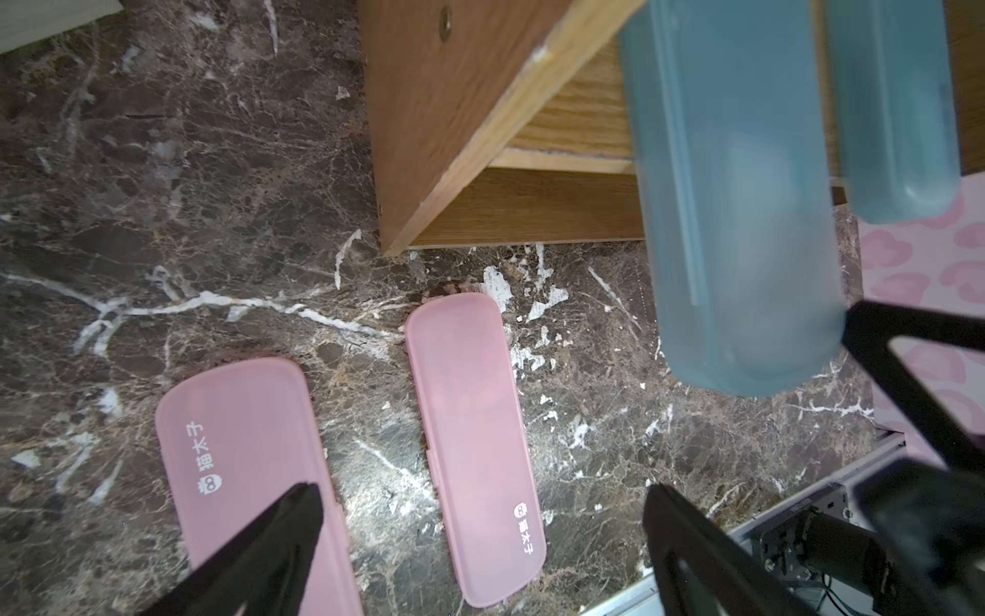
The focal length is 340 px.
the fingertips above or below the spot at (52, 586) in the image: above
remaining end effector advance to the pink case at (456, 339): 0.154 meters
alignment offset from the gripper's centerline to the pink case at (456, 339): 0.018 meters to the left; 0.046 meters down
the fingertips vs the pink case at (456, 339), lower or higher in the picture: lower
